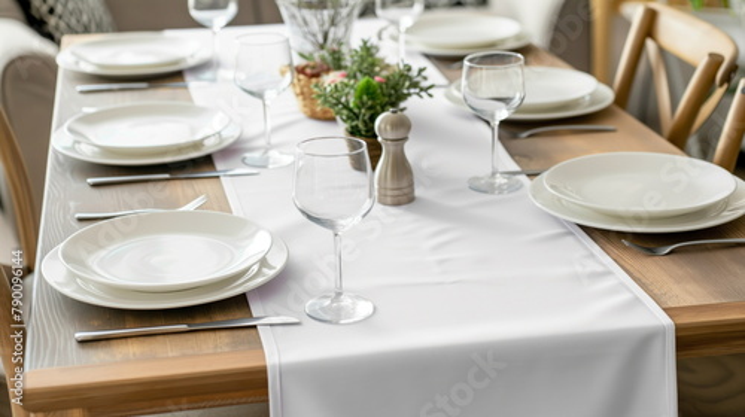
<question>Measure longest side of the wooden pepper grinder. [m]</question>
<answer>0.12</answer>
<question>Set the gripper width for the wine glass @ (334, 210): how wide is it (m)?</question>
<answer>0.07</answer>
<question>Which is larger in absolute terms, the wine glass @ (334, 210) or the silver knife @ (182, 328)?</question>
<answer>silver knife</answer>
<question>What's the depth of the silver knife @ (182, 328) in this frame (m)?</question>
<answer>1.57</answer>
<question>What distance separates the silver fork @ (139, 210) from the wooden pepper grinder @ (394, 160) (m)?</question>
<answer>0.32</answer>
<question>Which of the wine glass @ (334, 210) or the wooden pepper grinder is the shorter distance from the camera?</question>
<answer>wine glass</answer>
